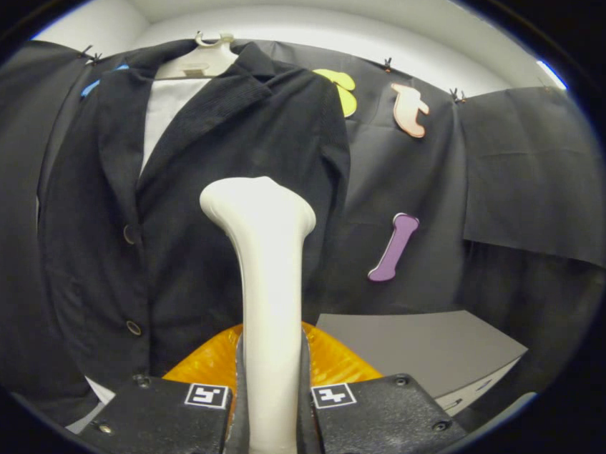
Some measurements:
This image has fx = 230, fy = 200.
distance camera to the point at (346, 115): 69.8 centimeters.
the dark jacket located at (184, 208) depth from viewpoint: 20.8 centimeters.
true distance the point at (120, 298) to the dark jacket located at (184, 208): 13.5 centimeters.
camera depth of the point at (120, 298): 18.3 centimeters.
